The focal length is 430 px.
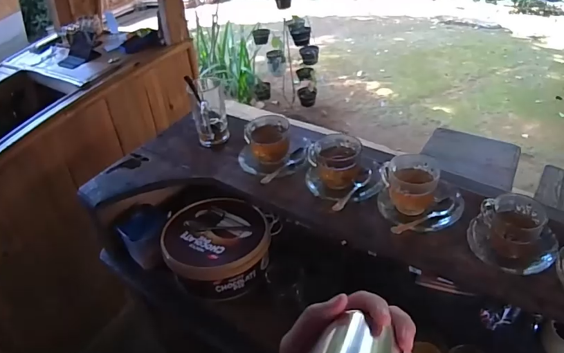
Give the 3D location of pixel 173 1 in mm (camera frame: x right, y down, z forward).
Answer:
(-450, -677, 1538)

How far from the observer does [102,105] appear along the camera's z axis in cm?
146.5

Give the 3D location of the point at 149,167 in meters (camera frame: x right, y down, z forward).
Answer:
(-0.277, -0.022, 0.855)

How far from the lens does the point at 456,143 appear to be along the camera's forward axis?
1.31 meters

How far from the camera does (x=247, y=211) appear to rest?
798 mm

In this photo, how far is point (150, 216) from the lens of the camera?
2.608 feet

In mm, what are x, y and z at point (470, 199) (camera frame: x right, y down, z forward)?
(304, 36, 640)

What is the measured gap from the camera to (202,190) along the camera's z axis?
0.84 meters

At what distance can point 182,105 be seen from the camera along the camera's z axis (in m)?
1.77

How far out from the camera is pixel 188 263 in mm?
712

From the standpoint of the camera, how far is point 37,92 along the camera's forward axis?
1.93m

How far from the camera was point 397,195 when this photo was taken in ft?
2.09
